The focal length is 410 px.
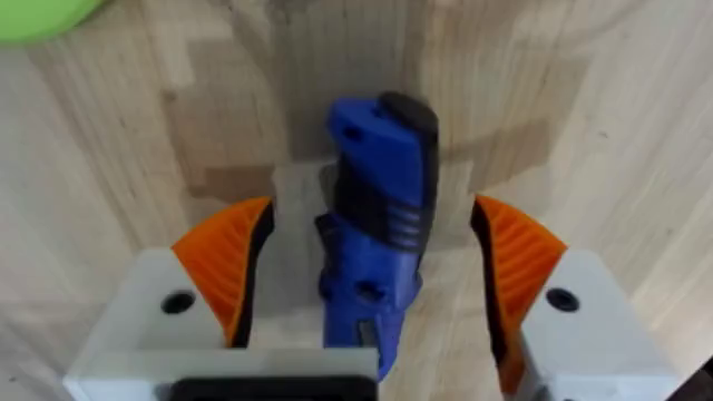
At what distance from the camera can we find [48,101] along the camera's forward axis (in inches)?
6.36

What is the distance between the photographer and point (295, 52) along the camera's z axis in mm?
161

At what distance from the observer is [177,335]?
11.4 centimetres

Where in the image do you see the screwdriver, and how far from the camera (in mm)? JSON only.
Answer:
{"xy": [377, 217], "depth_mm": 167}

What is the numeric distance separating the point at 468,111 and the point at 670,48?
3.60 inches

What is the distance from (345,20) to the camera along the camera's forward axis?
0.155m

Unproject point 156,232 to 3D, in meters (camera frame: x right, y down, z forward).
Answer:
(-0.107, 0.020, 0.213)

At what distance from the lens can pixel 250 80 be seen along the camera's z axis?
16.6cm

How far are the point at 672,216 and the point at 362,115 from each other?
0.217 metres

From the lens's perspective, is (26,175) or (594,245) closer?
(26,175)

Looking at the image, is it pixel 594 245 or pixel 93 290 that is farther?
pixel 594 245

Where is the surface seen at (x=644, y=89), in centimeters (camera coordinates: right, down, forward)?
(13.4, -5.0, 19.2)

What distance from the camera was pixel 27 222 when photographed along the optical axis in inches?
7.82

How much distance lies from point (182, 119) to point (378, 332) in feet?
0.457

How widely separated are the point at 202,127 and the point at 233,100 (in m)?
0.020

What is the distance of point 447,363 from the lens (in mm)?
349

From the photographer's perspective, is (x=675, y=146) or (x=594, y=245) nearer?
(x=675, y=146)

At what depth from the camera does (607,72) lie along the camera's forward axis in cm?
18.4
